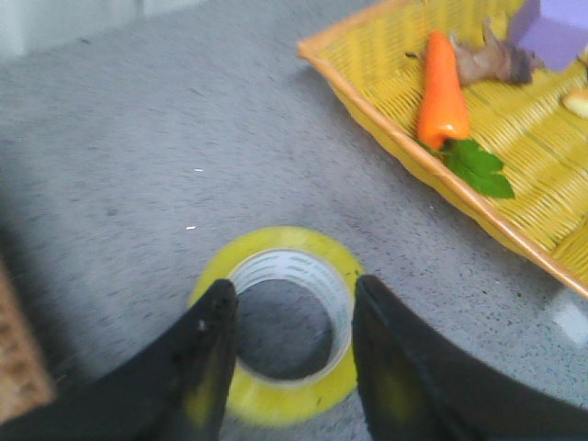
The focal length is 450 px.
[request] How much farther forward along the gripper's axis is the orange carrot toy than the fingertips in millimeters? Return JSON.
[reply] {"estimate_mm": 270}
[request] how much do we shift the wrist sideways to center the fingers on the orange carrot toy
Use millimeters. Return JSON. Positive means right.
[reply] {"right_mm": 125}
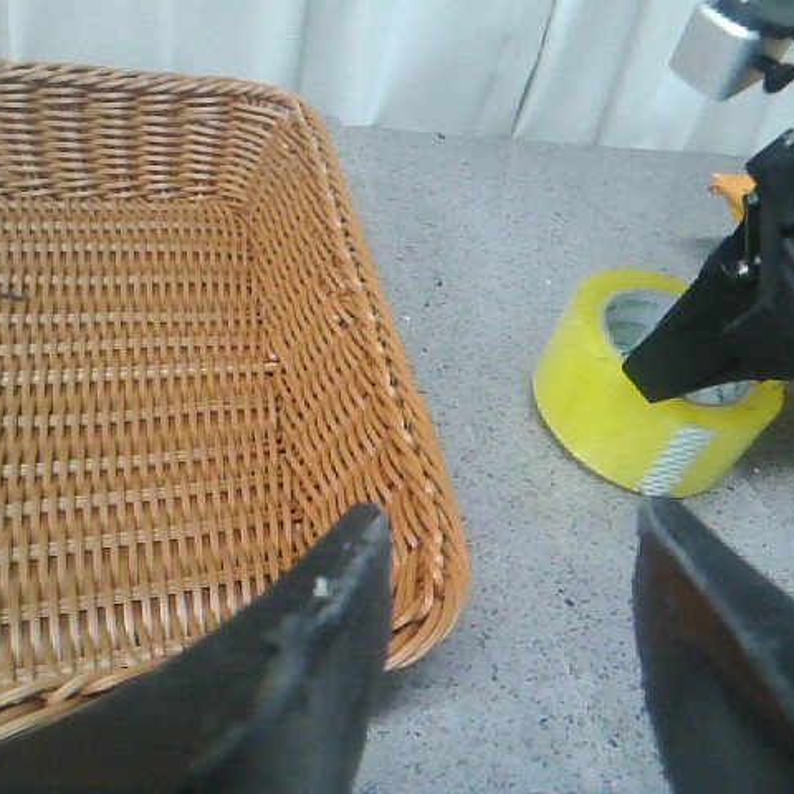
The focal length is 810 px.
[request] How much farther forward along the gripper's axis is the brown basket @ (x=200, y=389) than the fingertips in millimeters? Return JSON.
[reply] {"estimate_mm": 219}
[request] how much do we shift the wrist sideways to center the fingers on the brown basket
Use millimeters. Return JSON. Positive means right.
[reply] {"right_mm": -126}
